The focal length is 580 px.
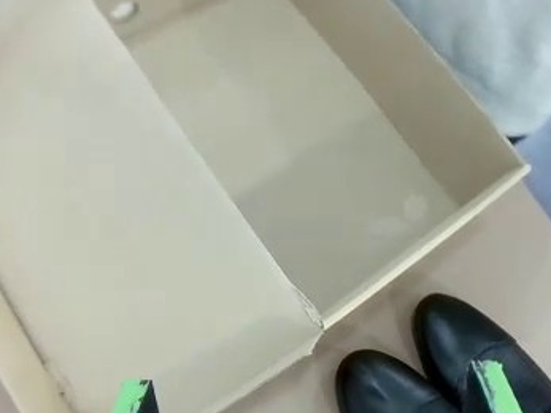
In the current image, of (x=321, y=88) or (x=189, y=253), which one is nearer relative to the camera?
(x=189, y=253)

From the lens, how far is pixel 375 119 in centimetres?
50.4

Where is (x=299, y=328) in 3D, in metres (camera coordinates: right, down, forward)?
(0.013, 0.067, 0.315)

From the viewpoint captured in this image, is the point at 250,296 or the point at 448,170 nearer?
the point at 250,296

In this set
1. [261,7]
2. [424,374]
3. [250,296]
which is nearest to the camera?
[250,296]

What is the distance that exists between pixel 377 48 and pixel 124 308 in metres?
0.293

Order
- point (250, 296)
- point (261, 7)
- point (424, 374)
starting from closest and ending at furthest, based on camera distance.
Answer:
point (250, 296)
point (424, 374)
point (261, 7)

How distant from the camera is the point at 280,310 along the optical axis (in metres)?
0.320

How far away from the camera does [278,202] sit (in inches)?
18.60

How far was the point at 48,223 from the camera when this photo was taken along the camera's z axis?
39.4cm

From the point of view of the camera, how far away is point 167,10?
0.493 metres

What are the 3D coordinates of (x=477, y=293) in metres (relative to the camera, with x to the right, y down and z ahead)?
(0.168, 0.072, 0.460)

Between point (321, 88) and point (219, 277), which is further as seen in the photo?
point (321, 88)

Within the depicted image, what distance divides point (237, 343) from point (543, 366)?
0.919 feet

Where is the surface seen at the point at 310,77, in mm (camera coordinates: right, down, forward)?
(32, -116, 512)

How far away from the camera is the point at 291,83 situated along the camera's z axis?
1.668 ft

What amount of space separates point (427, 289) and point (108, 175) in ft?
0.869

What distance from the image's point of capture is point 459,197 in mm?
477

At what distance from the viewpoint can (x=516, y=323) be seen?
1.490ft

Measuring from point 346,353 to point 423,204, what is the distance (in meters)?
0.142

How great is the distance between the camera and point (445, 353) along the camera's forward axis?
41.9 cm

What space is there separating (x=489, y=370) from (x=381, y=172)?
377 mm

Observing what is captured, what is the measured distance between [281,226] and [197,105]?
0.129m
